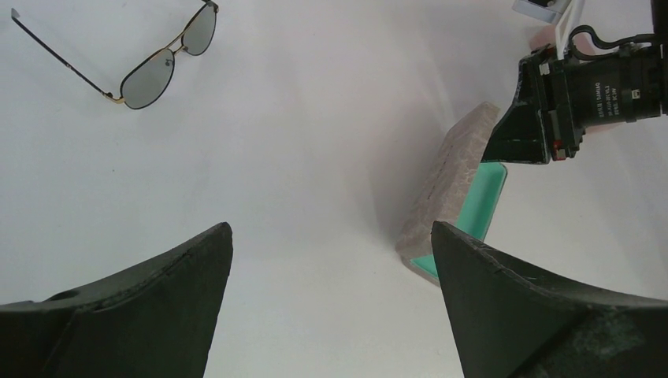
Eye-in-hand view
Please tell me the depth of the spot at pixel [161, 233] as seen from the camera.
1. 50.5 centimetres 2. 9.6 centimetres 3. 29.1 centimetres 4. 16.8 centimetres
3
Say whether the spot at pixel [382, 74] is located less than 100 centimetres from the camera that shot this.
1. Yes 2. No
1
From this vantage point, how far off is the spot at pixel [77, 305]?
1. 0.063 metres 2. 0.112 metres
1
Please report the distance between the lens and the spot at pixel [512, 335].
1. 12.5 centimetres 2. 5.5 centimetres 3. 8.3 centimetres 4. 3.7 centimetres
3
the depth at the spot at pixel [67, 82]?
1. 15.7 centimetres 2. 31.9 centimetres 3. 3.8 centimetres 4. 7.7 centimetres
2
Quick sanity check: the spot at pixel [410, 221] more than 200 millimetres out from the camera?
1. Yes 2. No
1
